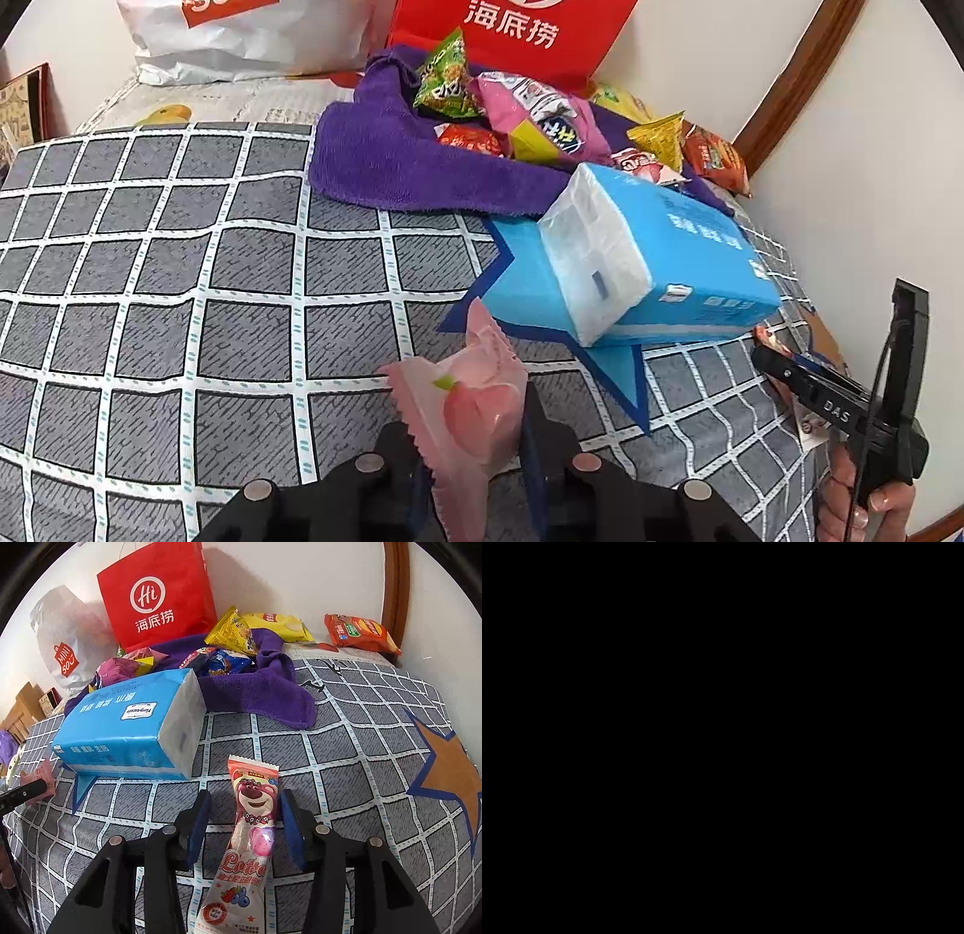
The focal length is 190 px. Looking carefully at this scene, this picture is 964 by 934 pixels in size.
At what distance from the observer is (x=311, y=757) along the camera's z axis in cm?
14.1

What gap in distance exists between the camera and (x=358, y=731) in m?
0.150

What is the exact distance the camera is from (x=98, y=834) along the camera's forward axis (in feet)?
0.352

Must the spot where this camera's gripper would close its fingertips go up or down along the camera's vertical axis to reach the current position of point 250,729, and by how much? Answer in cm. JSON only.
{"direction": "up", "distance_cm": 5.3}

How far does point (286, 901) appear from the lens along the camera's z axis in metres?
0.076

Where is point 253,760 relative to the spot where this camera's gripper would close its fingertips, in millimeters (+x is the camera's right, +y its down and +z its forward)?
(5, -27, 6)

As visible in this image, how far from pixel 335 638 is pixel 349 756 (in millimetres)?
318

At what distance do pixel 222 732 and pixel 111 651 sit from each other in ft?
1.346

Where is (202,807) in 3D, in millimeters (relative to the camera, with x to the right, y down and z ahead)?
(-23, 33, 97)

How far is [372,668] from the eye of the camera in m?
0.229

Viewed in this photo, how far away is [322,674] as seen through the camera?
216 millimetres

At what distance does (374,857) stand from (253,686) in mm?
157

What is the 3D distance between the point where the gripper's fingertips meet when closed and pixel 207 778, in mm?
34

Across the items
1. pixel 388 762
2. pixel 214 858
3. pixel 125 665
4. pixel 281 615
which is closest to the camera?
pixel 214 858

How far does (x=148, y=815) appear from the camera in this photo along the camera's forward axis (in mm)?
121

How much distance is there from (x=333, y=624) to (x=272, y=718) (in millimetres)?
338

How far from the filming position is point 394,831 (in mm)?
88

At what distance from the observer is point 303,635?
0.303 meters

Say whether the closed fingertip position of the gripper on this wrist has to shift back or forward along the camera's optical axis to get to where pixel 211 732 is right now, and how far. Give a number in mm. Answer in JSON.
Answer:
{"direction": "forward", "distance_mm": 41}

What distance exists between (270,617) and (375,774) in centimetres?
36.6

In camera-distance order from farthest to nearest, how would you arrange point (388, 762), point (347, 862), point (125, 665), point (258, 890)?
1. point (125, 665)
2. point (388, 762)
3. point (258, 890)
4. point (347, 862)

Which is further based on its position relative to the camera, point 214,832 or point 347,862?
point 214,832

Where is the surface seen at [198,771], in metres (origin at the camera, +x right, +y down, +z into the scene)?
(-0.037, 0.019, 0.144)

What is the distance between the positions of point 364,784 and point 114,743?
0.179 metres

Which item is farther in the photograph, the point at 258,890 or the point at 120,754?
the point at 120,754

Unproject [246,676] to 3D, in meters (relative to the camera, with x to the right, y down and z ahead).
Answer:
(0.001, -0.064, 0.162)

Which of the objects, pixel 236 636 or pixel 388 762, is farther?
pixel 236 636
